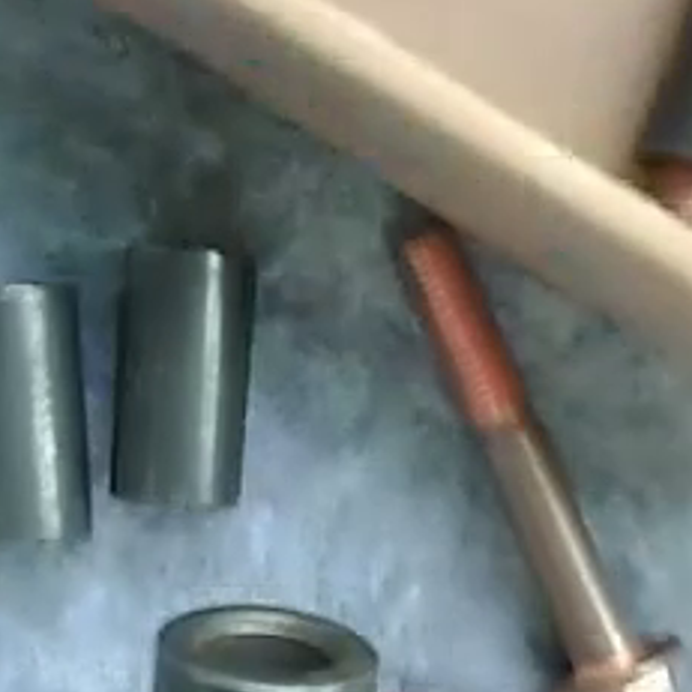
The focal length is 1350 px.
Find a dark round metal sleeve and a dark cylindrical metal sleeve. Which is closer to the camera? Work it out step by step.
Dark round metal sleeve: pixel (262, 690), depth ~ 10.7 cm
Dark cylindrical metal sleeve: pixel (16, 381), depth ~ 17.7 cm
Comparison: 10.7 < 17.7
Closer: dark round metal sleeve
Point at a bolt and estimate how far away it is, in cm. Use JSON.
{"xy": [621, 690], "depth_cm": 18.2}
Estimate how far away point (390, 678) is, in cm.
19.7
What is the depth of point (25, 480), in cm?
17.8
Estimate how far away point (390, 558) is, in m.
0.20
